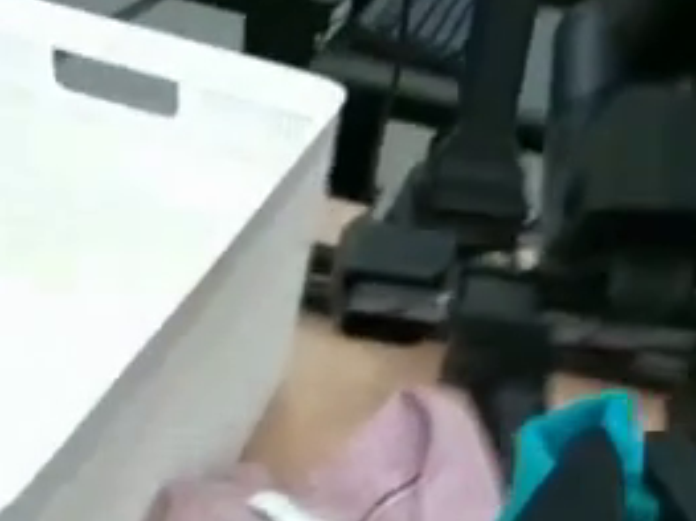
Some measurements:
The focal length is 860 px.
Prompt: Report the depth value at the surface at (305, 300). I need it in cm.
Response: 72 cm

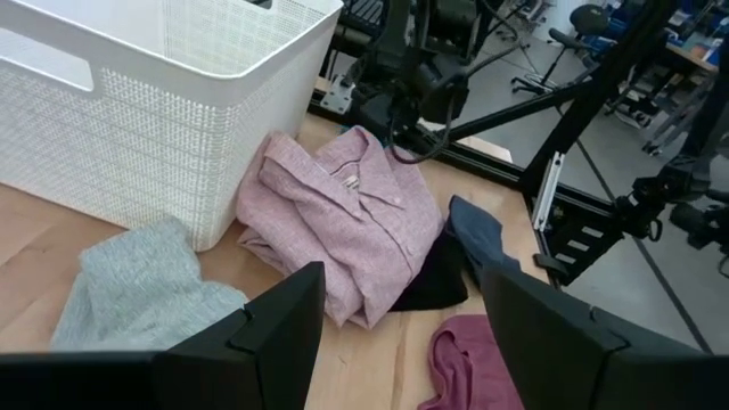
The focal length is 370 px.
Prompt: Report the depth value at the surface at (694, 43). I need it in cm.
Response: 432 cm

